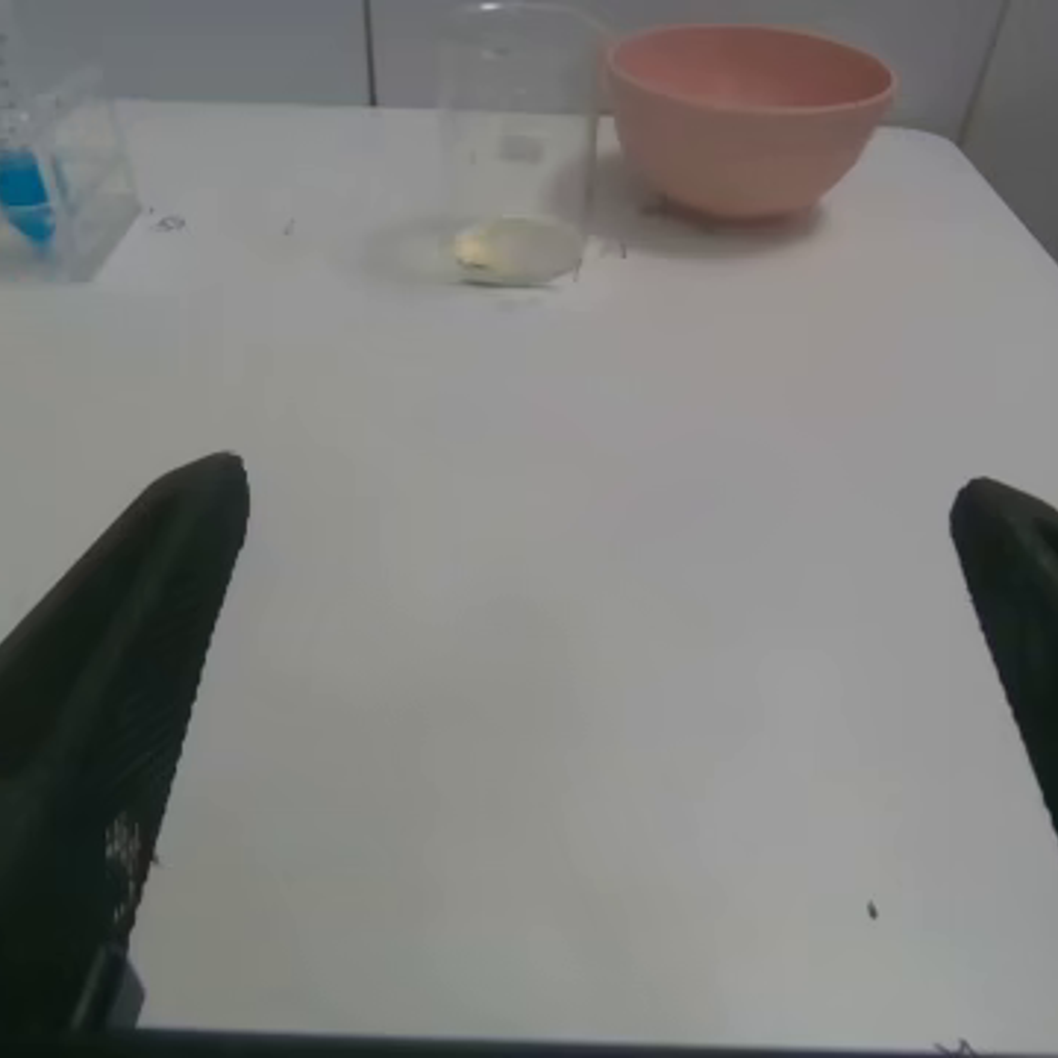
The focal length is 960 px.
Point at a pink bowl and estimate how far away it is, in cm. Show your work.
Position in the image: (783, 130)
Endpoints: (618, 123), (877, 123)
Apparent span = 877 - 618 = 259 px
Real span ≈ 12.5 cm
Distance from the camera = focal length × real span / apparent span = 960 × 12.5 / 259 = 46.3 cm
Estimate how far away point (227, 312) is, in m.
0.434
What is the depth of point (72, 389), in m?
0.387
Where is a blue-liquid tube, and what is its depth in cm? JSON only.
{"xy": [1, 101], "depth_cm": 40.9}
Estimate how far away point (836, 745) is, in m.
0.266
